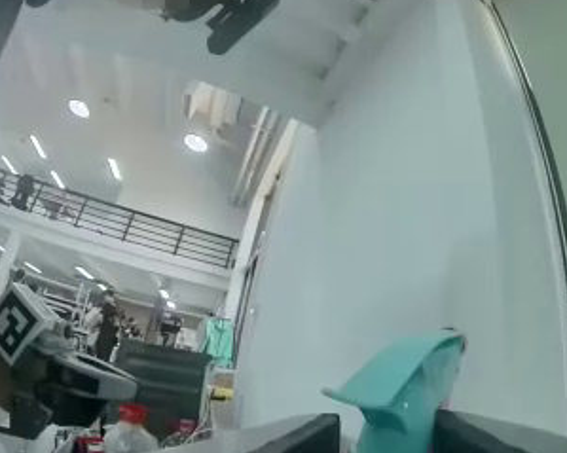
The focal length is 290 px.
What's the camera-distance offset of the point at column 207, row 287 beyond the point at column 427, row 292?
6.41 meters
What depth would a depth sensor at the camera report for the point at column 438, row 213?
0.49 meters
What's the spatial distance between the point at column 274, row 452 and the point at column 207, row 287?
7.14 meters
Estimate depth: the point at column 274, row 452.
0.07 meters
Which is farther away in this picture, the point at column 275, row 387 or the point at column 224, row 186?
The point at column 224, row 186
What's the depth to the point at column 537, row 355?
0.25 meters
